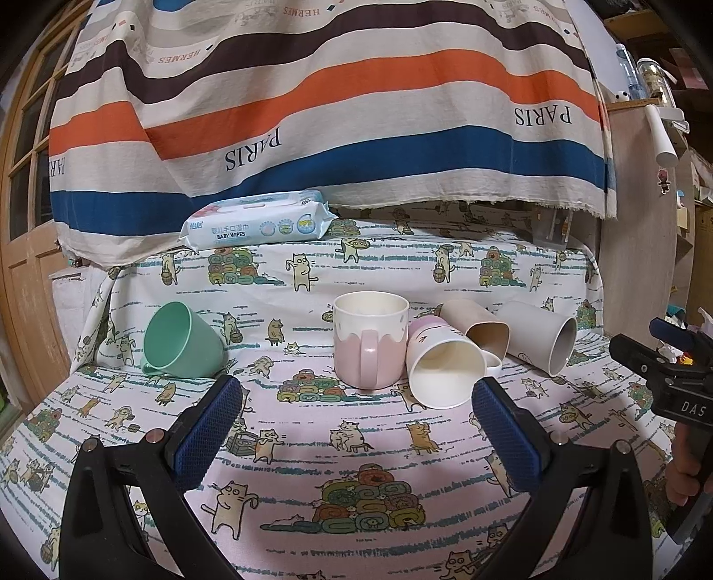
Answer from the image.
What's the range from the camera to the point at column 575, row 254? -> roughly 413 millimetres
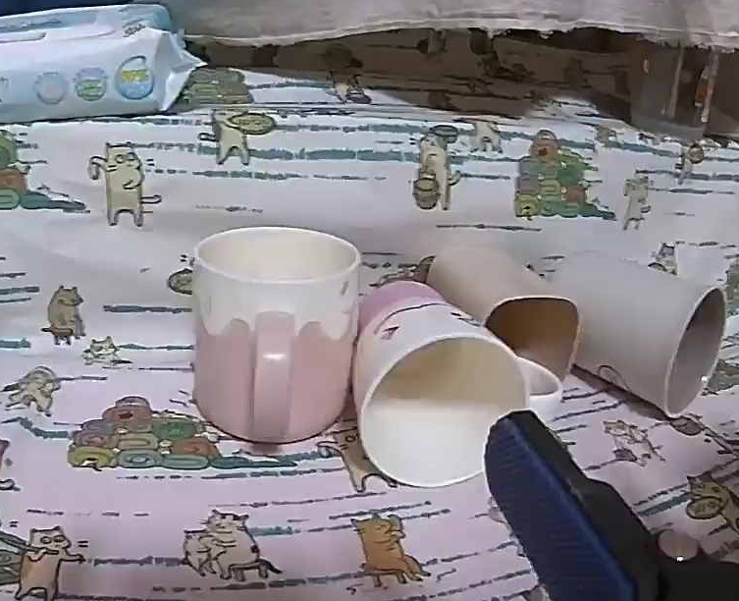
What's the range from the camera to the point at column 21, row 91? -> roughly 285 millimetres
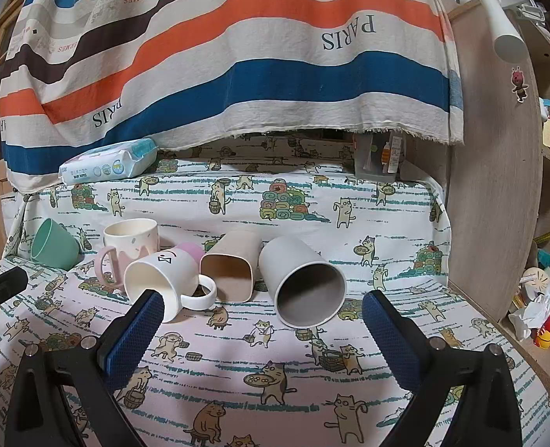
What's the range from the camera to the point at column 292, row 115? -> roughly 325 millimetres
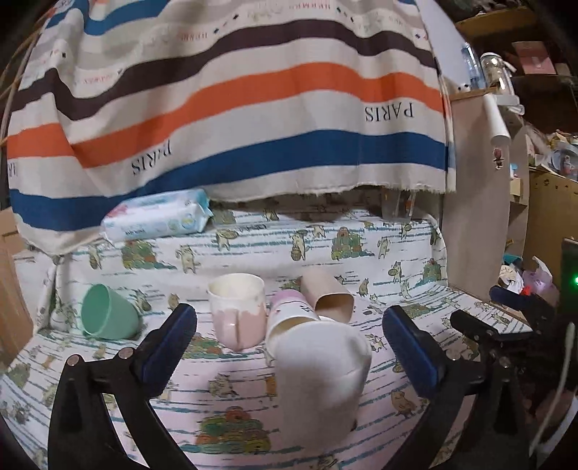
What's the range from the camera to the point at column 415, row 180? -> roughly 371 millimetres
